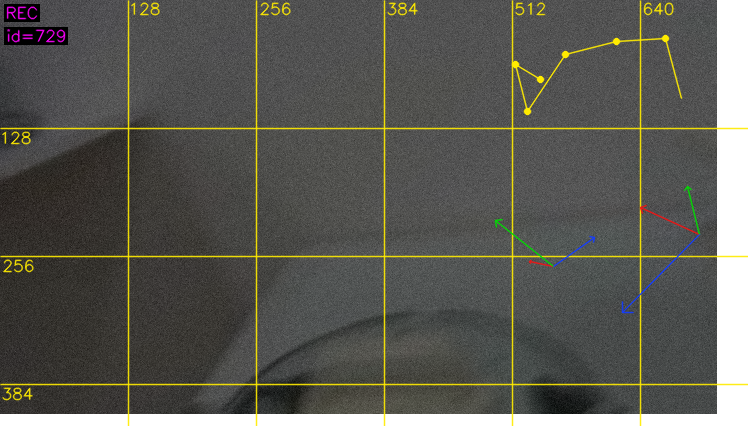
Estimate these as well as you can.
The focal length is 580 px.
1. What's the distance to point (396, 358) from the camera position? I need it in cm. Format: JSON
{"estimate_cm": 36.0}
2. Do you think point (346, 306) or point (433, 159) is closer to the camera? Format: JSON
{"estimate": "point (346, 306)"}
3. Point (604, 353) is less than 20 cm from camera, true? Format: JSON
{"estimate": false}
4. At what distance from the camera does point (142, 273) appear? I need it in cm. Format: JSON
{"estimate_cm": 83.0}
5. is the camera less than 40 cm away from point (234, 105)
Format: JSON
{"estimate": false}
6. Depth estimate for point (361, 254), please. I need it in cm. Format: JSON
{"estimate_cm": 68.7}
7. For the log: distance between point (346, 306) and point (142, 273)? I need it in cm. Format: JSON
{"estimate_cm": 38.6}
